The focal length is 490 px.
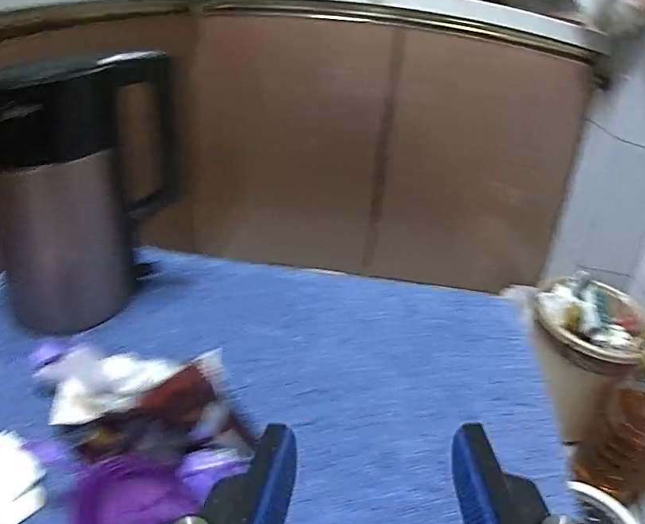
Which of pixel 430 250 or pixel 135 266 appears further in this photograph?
pixel 430 250

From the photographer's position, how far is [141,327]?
1.425 feet

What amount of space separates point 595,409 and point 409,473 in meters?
0.662

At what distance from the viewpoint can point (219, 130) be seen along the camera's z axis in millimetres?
1105

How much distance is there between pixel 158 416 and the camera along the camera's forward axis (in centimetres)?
25.5

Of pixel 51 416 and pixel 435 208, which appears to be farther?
pixel 435 208

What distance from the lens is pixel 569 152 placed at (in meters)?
1.009

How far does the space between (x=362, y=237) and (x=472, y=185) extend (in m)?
0.296

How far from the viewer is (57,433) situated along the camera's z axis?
1.031 feet

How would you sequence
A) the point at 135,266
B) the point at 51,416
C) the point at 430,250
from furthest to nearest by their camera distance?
the point at 430,250 > the point at 135,266 > the point at 51,416

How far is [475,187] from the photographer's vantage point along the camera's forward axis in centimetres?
108.9

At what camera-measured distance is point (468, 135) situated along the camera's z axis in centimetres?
103.3

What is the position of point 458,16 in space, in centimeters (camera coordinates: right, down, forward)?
(26.9, -52.4, 90.0)

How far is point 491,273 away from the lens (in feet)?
3.908

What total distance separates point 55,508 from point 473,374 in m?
0.351

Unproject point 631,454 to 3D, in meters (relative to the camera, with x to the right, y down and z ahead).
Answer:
(0.528, 0.326, 0.665)

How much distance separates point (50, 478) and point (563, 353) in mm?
814

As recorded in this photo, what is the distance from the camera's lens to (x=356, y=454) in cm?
32.3

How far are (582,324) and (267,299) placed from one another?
0.668 meters

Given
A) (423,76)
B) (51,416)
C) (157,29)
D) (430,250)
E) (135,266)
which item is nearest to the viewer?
(51,416)

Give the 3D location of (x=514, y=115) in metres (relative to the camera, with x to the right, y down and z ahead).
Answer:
(0.418, -0.336, 0.993)

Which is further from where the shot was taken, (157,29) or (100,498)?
(157,29)

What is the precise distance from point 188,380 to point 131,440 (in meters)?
0.052
